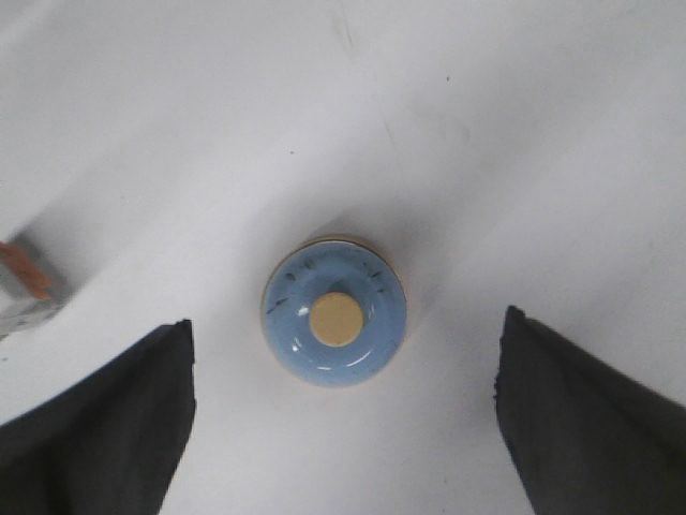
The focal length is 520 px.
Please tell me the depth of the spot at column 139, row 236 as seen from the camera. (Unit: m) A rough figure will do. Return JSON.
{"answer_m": 0.23}

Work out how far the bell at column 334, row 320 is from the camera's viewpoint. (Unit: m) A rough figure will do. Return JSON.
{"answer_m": 0.19}

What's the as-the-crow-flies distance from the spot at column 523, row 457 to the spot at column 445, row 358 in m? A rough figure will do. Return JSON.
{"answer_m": 0.13}

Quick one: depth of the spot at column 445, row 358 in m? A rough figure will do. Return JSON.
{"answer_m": 0.23}

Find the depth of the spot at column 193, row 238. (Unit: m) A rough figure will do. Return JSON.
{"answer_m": 0.23}

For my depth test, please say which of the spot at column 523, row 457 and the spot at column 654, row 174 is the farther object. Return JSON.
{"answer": "spot at column 654, row 174"}

